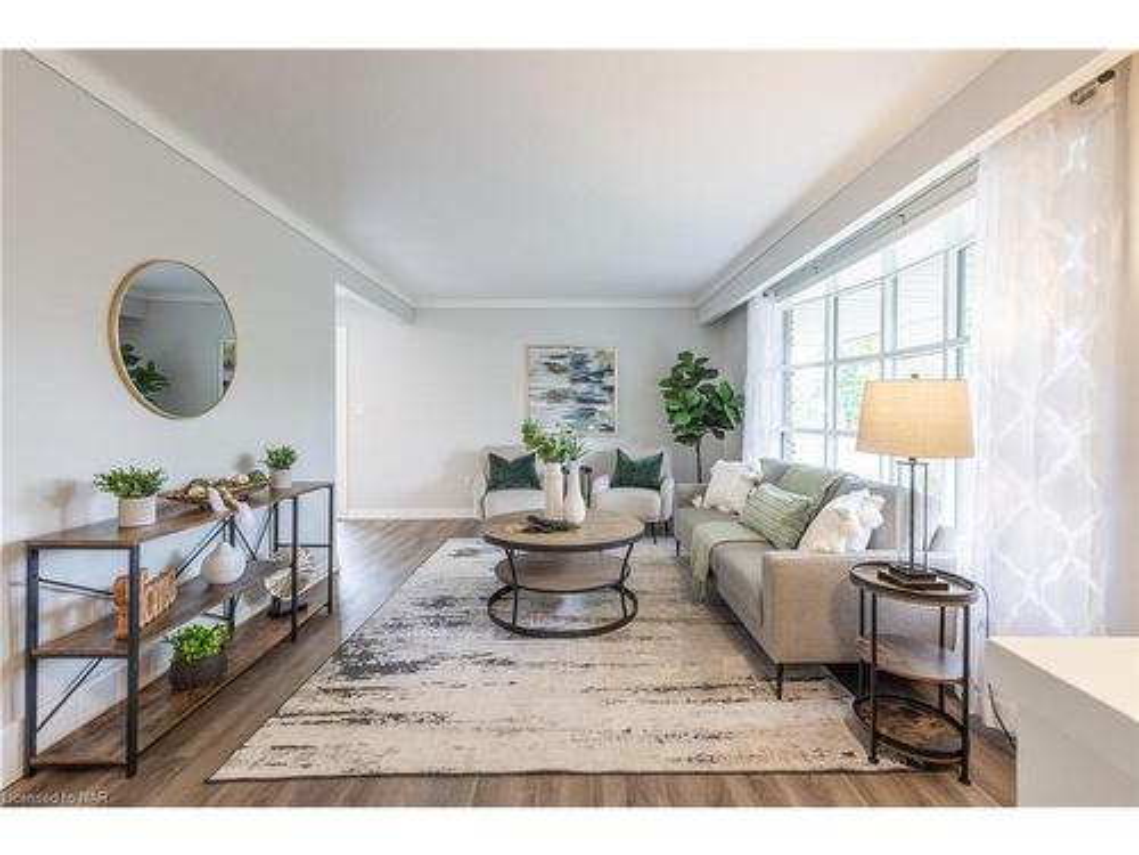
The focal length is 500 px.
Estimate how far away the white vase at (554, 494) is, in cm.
320.5
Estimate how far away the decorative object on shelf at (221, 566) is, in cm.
224.2
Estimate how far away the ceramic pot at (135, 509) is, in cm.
185.0
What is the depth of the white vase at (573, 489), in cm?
310.8
